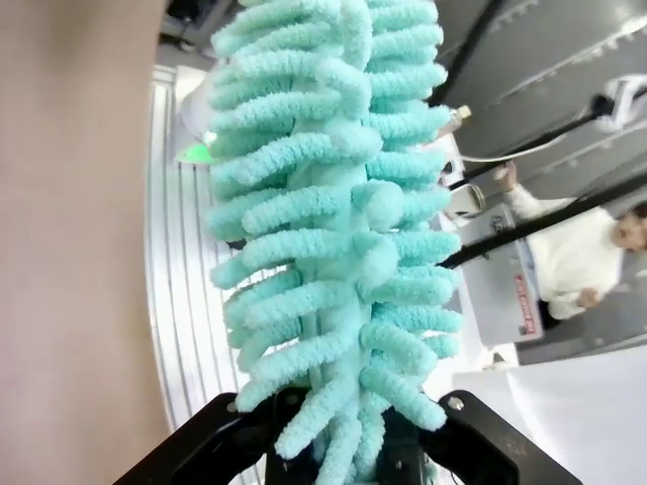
| which farther point <532, 82> vs point <271, 132> | point <532, 82> |
| extra depth of point <637, 208> over point <60, 169> | 713 mm |
| point <92, 356> to point <637, 208> dist | 1684 mm |
